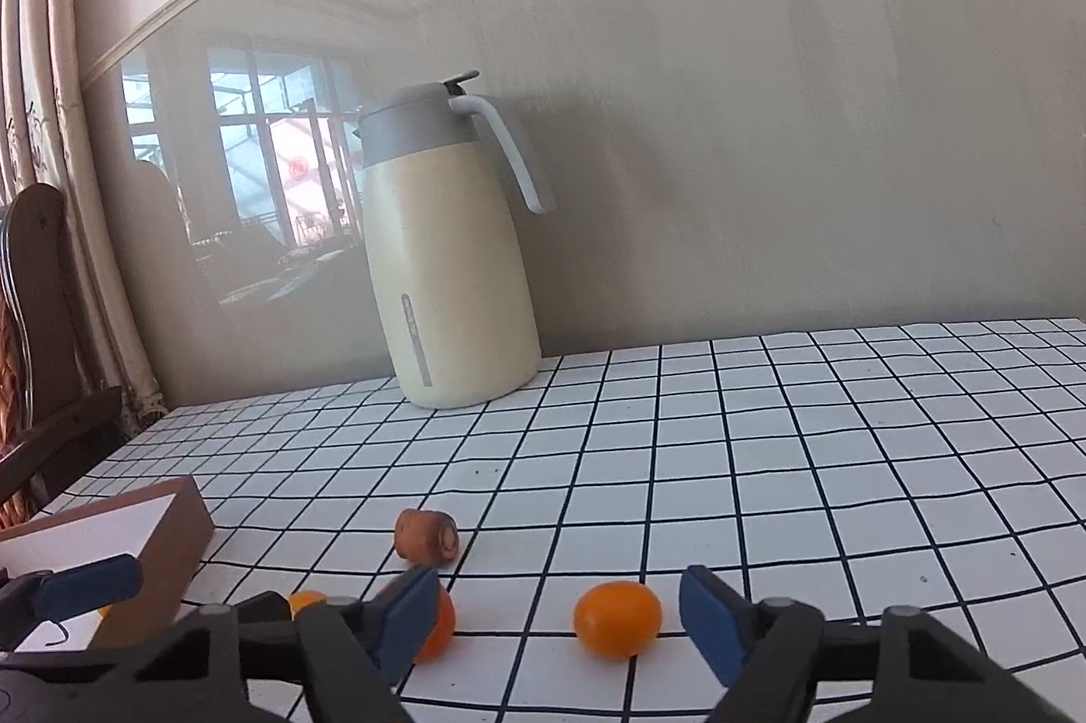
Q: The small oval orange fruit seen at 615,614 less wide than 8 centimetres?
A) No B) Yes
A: B
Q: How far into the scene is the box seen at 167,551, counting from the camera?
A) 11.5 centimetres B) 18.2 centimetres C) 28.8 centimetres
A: C
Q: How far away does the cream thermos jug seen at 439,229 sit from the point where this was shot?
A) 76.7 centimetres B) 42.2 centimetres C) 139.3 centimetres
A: B
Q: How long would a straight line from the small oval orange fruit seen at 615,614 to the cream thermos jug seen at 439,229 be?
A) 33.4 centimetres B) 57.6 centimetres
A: A
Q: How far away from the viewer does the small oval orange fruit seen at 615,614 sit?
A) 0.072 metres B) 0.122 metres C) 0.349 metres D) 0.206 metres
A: D
